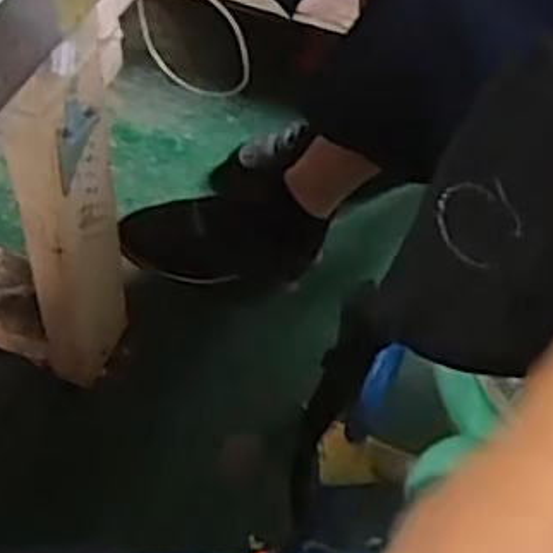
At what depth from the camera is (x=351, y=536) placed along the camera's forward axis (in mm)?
1055

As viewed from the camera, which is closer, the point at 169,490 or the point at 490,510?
the point at 490,510

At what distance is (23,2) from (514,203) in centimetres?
31.8

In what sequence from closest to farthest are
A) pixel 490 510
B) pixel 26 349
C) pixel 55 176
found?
pixel 490 510 → pixel 55 176 → pixel 26 349

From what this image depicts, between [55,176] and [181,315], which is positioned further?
[181,315]

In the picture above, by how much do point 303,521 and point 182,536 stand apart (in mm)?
146

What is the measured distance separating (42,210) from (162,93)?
0.612 m

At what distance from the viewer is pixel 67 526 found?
3.575 feet

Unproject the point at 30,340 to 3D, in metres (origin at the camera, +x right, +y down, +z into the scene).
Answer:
(-0.272, 0.071, 1.071)

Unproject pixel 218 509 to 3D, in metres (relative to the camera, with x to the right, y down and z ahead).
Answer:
(-0.066, 0.265, 1.125)

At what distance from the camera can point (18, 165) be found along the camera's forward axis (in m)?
0.817

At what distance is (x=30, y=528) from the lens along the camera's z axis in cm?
107.7

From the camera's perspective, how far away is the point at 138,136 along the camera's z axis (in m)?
1.404

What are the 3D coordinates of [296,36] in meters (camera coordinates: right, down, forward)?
(0.028, -0.346, 1.388)

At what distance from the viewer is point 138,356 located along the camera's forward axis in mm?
1139

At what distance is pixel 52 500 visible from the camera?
109.4cm

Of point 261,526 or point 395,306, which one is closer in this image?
point 395,306

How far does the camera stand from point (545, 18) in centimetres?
91.5

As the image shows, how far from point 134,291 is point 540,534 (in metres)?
0.868

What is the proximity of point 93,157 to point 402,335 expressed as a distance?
0.431 meters

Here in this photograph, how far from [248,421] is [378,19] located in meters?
0.483

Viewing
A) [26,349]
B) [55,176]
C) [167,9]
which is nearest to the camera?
[55,176]

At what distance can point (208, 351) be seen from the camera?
1.166m
